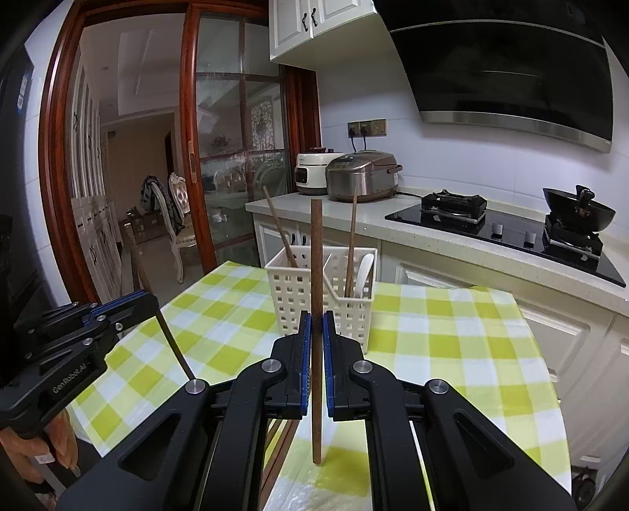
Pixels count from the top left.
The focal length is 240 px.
I need to know if the spot at pixel (138, 157) is closer than 300 centimetres to the camera. (yes/no)

No

i need the depth for the spot at pixel (127, 184)
[cm]

~369.0 centimetres

Please verify whether the lens is less than 140 centimetres from the spot at pixel (462, 132). (yes/no)

Yes

